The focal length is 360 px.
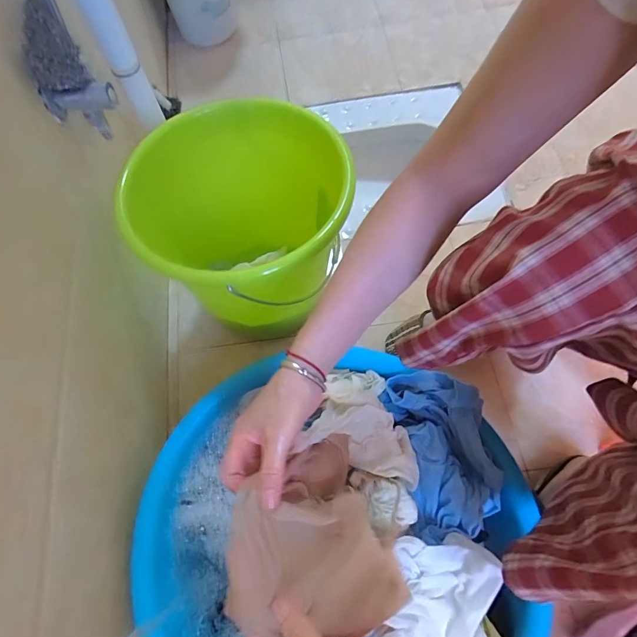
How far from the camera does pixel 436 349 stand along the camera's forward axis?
351 mm

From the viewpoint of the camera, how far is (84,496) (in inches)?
15.18

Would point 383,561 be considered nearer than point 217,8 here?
Yes

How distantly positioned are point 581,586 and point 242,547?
0.854 feet

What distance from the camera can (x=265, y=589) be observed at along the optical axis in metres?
0.265

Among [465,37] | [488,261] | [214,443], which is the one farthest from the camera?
[465,37]

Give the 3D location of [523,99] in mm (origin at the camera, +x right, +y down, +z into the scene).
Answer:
(128, -137, 242)

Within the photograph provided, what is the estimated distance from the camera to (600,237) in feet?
0.761

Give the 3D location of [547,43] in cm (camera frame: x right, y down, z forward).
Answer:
(12.9, -15.6, 22.1)

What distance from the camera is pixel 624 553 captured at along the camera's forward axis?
0.259 m

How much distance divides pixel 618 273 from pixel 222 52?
1.252 m

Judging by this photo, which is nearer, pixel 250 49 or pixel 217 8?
pixel 217 8

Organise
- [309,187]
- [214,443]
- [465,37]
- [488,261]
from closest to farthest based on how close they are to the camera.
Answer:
[488,261] < [214,443] < [309,187] < [465,37]

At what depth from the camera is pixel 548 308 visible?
24.8 cm

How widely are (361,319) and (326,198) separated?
35.3 centimetres

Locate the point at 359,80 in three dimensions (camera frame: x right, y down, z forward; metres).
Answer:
(0.108, -0.648, 1.030)

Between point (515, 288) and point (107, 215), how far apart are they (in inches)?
21.97

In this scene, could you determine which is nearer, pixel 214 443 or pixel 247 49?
pixel 214 443

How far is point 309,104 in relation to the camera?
3.190ft

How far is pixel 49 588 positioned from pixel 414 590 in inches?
14.47

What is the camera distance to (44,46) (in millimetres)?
417

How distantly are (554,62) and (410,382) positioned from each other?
1.185 ft

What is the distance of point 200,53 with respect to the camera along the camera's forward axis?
42.20 inches
